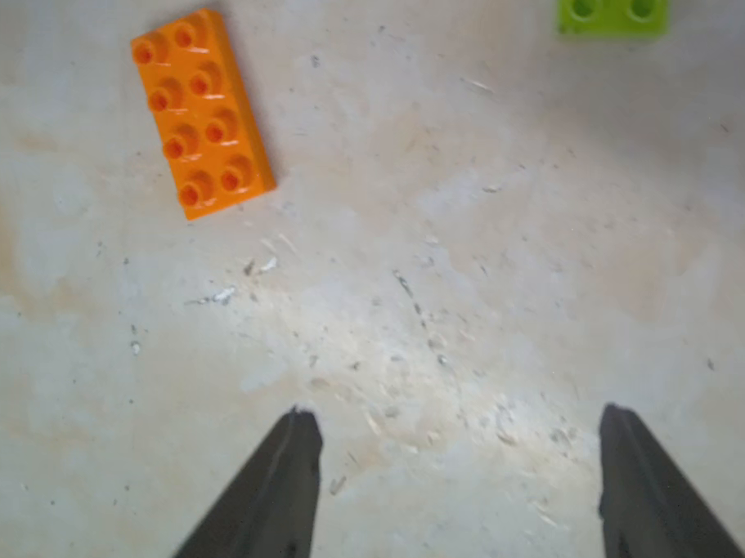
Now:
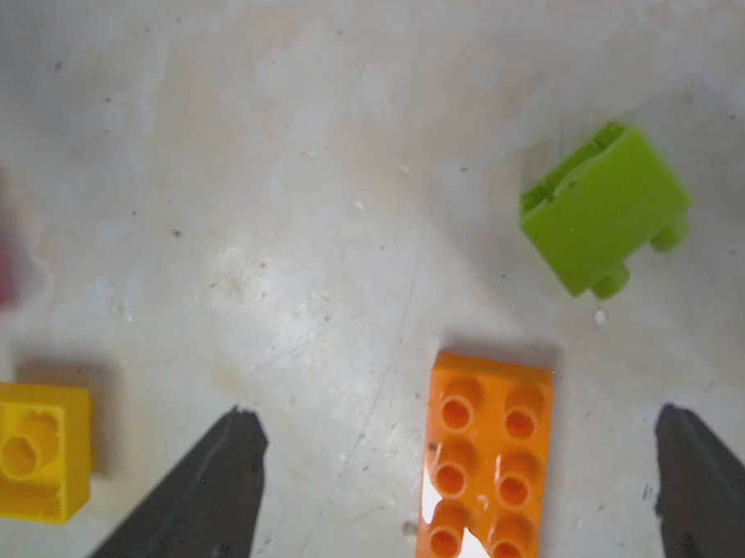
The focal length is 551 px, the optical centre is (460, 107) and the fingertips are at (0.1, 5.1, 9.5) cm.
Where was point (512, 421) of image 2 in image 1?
[179, 39]
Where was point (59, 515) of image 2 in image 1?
out of view
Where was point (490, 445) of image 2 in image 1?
[181, 71]
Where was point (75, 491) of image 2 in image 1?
out of view
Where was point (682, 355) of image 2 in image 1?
out of view
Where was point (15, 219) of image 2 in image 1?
out of view
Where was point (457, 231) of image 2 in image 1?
out of view
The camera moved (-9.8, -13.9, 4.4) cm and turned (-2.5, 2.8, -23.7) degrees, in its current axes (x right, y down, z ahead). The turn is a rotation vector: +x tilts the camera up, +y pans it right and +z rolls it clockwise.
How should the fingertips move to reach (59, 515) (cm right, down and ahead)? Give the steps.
Match in image 1: out of view, so can't triangulate
Depth ≈ 15.3 cm
Right of the camera ≈ -11.2 cm
Down from the camera ≈ 10.6 cm
From the fingertips = (right, down, depth) − fingertips = (-11.2, 10.6, 15.3) − (0.1, 5.1, 9.5) = (-11.3, 5.5, 5.8) cm
If I closed now, would that point be between the fingertips? no
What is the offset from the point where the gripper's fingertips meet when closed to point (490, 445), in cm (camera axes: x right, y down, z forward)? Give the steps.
Match in image 1: (181, 71)
Lens distortion: small
Corrected for the turn = (181, 71) rotated by (2.5, -2.8, 23.7) degrees = (189, -72)
Shift in y = -72 − 445 = -517 px
Pixels from centre = -72 − 107 = -179 px
Depth = (focal length × move down − pixels from centre × move ahead) / shift = (551 × (-13.9) − (-179) × 4.4) / (-517) = (-7658.9 − (-787.6)) / (-517) = -6871.3 / (-517) = 13.3 cm
Right of the camera ≈ 0.7 cm
Down from the camera ≈ 7.6 cm
From the fingertips = (right, down, depth) − fingertips = (0.7, 7.6, 13.3) − (0.1, 5.1, 9.5) = (0.6, 2.5, 3.8) cm
If I closed now, would that point be between the fingertips? no
